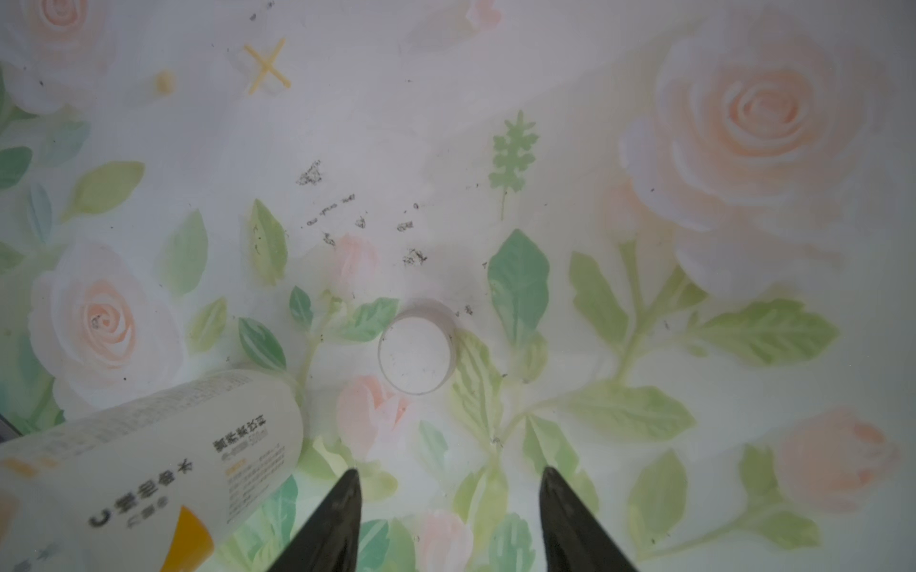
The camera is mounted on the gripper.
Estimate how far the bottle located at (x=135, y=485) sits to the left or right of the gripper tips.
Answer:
98 millimetres left, approximately.
